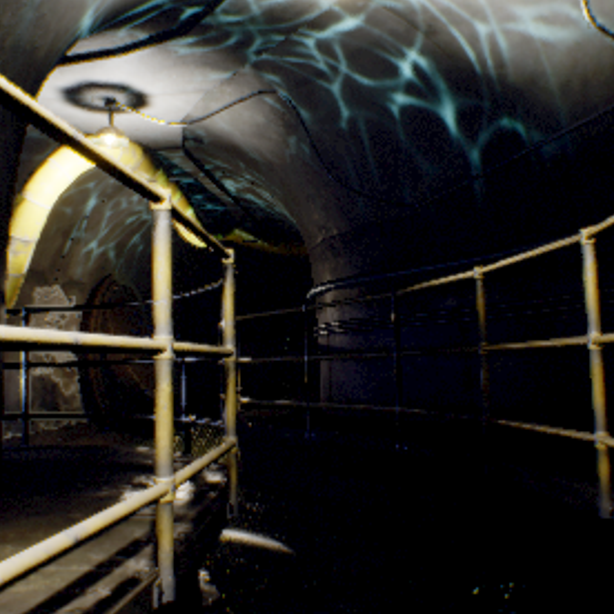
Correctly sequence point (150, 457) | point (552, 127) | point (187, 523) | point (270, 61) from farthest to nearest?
point (270, 61) → point (552, 127) → point (150, 457) → point (187, 523)

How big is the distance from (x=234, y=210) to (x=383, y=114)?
281 inches

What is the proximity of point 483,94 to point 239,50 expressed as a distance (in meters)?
2.42

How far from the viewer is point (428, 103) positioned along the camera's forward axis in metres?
6.86

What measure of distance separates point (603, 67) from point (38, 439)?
30.9ft

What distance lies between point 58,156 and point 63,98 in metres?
0.83

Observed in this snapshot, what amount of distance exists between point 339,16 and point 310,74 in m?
1.02

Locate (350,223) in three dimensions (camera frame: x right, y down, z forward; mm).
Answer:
(507, -1014, 8495)

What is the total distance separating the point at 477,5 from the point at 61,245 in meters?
8.11

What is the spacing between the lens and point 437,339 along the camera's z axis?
754 cm

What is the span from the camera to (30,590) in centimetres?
213

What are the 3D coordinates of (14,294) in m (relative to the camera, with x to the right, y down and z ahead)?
(-3.75, -0.17, 9.07)

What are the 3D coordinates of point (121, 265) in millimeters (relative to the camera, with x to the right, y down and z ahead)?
(-3693, -842, 14038)

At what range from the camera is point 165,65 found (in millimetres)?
7266

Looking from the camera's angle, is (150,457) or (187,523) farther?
(150,457)

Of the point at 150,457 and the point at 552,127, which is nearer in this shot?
the point at 150,457

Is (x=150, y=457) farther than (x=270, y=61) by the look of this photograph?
No

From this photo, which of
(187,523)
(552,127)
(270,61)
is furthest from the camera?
(270,61)

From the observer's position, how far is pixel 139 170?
9950 millimetres

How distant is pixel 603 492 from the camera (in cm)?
331

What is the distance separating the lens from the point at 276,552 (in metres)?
6.29

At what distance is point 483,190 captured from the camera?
22.4 ft

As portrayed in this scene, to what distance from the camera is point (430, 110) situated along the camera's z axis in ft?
22.6
